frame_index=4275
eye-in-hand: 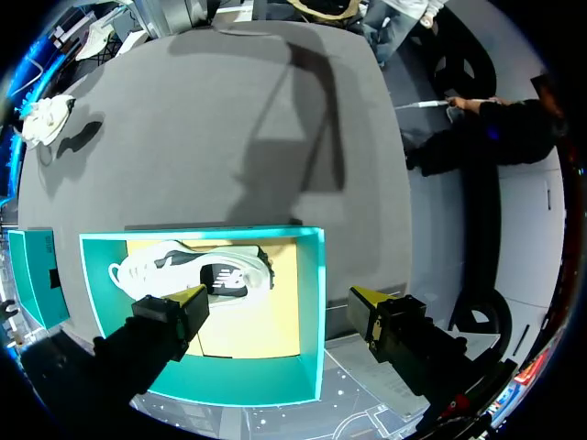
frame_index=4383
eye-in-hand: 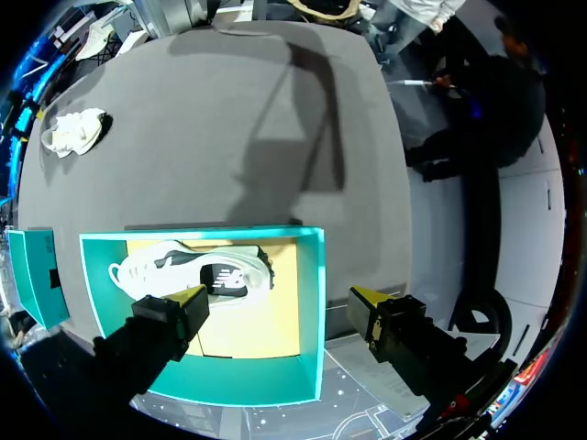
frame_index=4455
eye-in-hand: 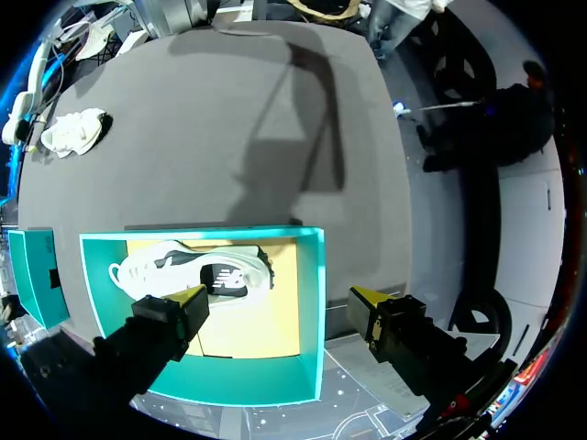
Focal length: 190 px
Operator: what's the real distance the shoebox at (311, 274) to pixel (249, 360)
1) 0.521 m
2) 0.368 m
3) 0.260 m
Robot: 3) 0.260 m
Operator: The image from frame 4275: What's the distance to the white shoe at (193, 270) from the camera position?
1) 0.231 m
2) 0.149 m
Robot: 1) 0.231 m
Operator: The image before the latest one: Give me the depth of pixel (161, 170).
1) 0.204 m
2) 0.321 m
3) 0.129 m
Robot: 2) 0.321 m
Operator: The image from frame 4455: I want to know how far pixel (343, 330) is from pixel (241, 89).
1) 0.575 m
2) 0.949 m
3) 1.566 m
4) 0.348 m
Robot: 1) 0.575 m
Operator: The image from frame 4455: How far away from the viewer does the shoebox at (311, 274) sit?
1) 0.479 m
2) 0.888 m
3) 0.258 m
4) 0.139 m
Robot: 3) 0.258 m
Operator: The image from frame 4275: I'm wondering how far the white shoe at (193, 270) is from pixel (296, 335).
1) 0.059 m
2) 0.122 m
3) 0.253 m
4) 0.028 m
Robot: 3) 0.253 m
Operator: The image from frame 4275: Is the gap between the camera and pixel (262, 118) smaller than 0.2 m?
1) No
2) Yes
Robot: 1) No
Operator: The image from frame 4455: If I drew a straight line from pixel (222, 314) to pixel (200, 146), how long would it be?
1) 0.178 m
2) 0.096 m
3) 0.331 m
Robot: 3) 0.331 m
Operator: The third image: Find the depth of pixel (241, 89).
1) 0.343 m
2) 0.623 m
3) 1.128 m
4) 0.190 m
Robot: 1) 0.343 m
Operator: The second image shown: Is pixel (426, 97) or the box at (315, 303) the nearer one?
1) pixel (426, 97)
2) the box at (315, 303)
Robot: 2) the box at (315, 303)
